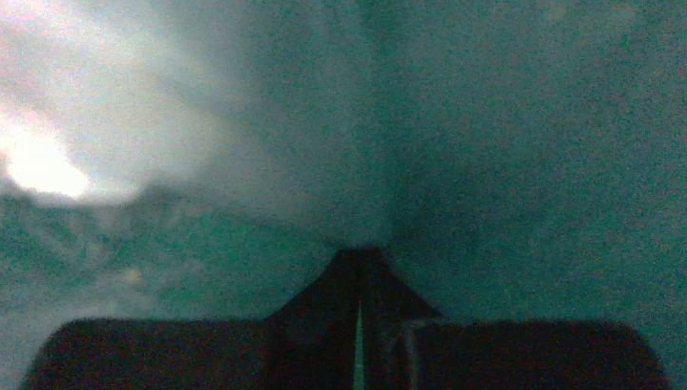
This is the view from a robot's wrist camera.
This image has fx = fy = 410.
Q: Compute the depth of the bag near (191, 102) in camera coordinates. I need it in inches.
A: It's roughly 5.0 in from the lens.
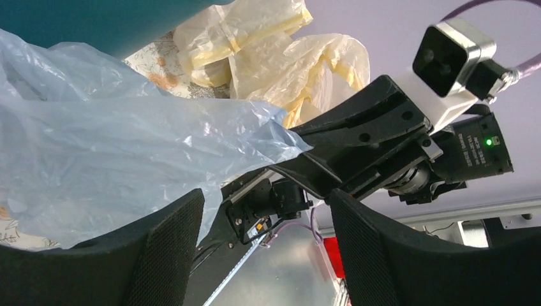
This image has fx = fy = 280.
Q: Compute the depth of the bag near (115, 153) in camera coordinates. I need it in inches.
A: It's roughly 6.6 in from the lens.
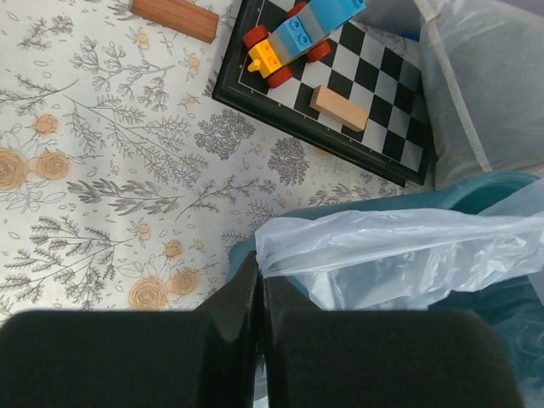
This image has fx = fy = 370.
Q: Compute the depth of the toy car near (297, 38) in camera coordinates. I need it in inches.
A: It's roughly 13.9 in from the lens.
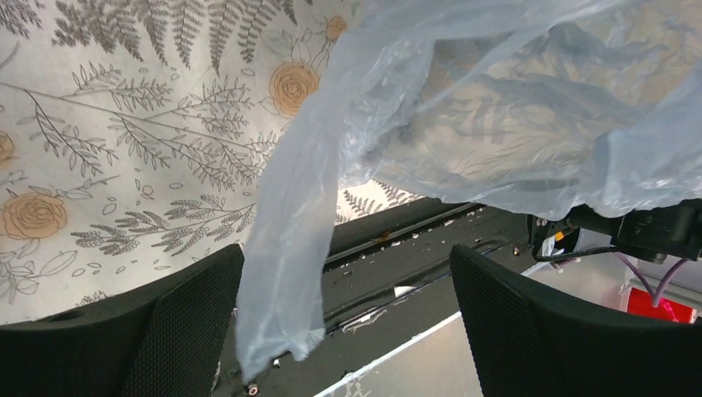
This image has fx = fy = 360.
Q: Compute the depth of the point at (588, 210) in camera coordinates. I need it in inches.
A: It's roughly 18.6 in from the lens.
